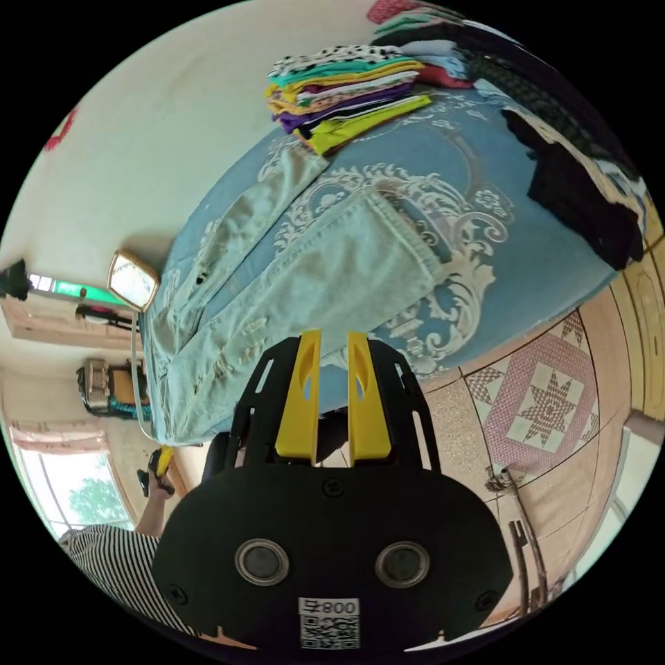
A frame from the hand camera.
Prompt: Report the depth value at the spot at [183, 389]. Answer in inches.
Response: Around 21.4 inches.

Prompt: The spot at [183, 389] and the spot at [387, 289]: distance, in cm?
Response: Around 71.2 centimetres.

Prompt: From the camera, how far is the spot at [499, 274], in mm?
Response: Around 198 millimetres.

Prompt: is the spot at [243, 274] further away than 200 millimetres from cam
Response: Yes.

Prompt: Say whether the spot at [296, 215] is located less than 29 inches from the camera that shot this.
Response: Yes.

